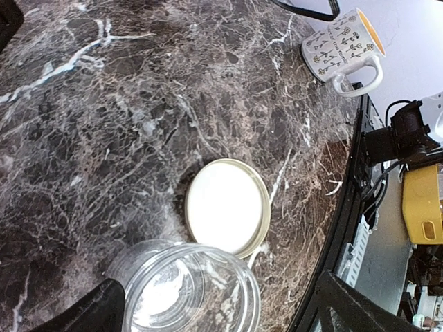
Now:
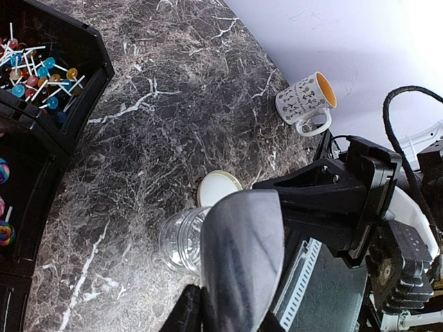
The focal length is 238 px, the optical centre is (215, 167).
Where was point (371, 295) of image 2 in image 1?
[409, 287]
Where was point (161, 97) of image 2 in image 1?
[117, 44]
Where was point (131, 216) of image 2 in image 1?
[65, 259]
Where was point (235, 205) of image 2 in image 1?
moved
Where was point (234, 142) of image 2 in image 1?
[249, 107]
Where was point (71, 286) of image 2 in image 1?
out of view
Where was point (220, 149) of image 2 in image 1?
[225, 121]
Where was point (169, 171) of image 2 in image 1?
[130, 169]
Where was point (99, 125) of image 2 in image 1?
[5, 106]
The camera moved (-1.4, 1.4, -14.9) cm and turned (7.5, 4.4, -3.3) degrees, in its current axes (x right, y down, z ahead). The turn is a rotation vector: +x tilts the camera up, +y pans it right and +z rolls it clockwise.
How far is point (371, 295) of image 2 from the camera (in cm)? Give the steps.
In image 1: (409, 287)
Lens distortion: too large to triangulate
Estimated depth ≈ 64.4 cm
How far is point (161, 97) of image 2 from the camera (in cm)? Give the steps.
In image 1: (117, 44)
Lens distortion: too large to triangulate
Estimated depth ≈ 33.0 cm
